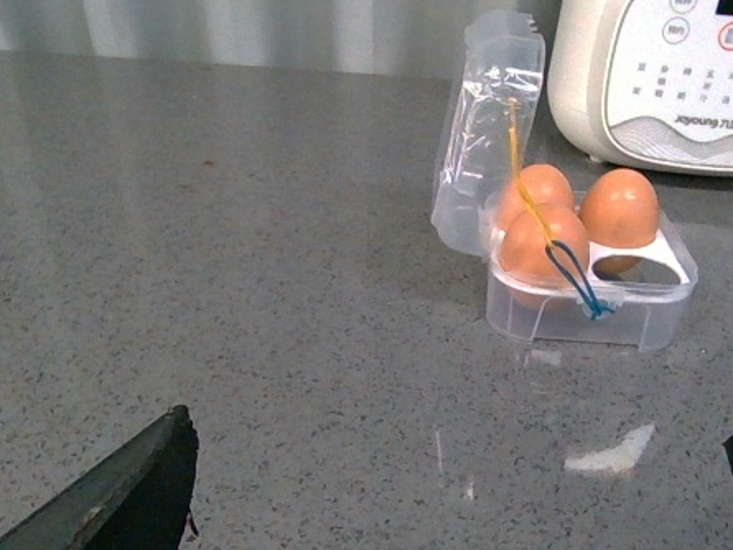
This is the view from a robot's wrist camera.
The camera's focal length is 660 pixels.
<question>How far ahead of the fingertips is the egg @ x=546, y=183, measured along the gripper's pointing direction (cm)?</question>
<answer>about 24.5 cm</answer>
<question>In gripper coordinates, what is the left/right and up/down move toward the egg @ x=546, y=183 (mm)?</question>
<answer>65 mm to the right and 51 mm down</answer>
